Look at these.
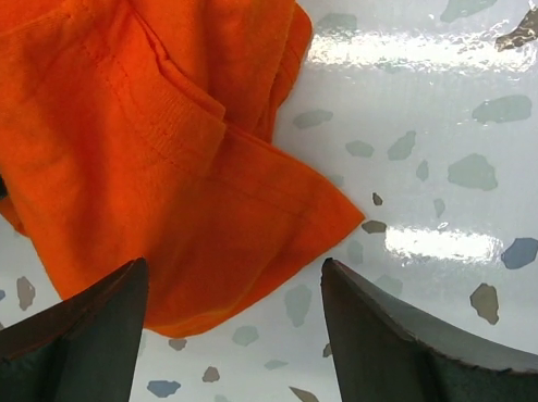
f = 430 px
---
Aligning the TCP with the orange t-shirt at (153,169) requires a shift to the left.
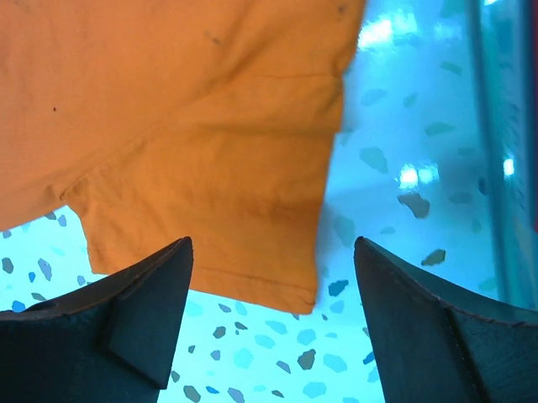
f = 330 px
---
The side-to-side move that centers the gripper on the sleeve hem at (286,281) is 0.8 centimetres right.
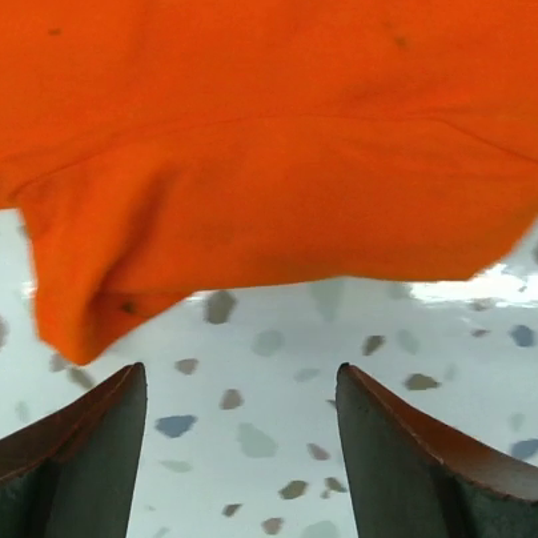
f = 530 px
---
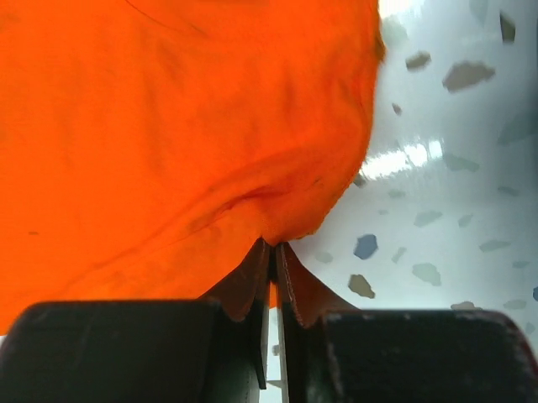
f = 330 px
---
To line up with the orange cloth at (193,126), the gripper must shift left.
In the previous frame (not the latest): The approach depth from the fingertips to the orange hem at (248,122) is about 9.5 centimetres.
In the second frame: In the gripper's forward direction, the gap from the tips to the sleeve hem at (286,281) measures 2.1 centimetres.
